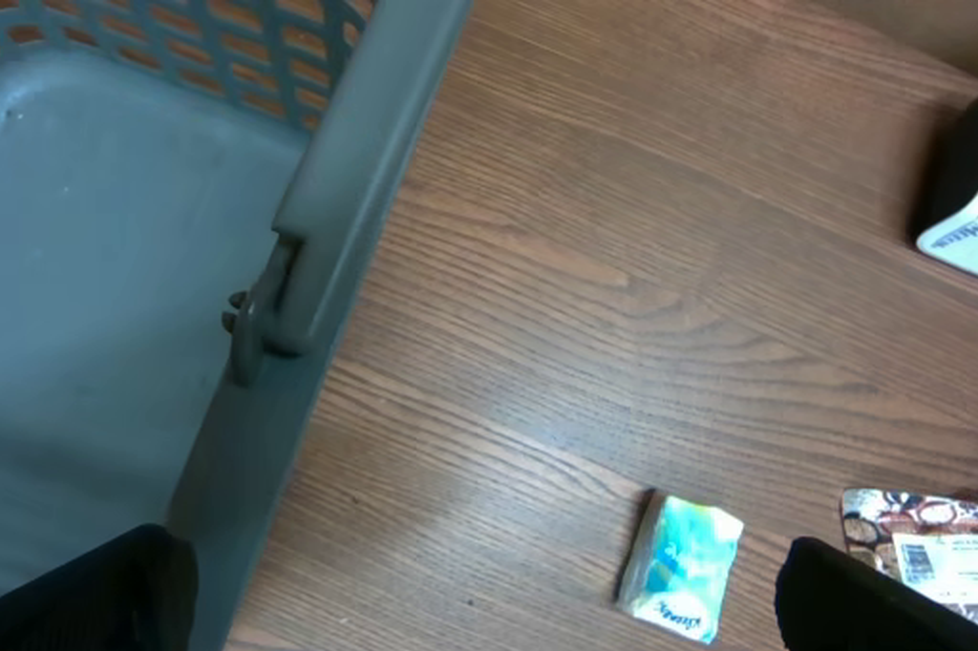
**If you measured straight from the grey basket at <106, 132> to the green packet at <682, 554> with a ruler, what would you get? [centimeters] Tell me briefly.**
About 42.8 centimetres, straight-line.

**What does the green packet measure across? [centimeters] Answer in a sentence.**
I'd put it at 5.5 centimetres.

**Need depth of the grey basket from the camera. [centimeters] Tell me briefly.**
37.9 centimetres, roughly.

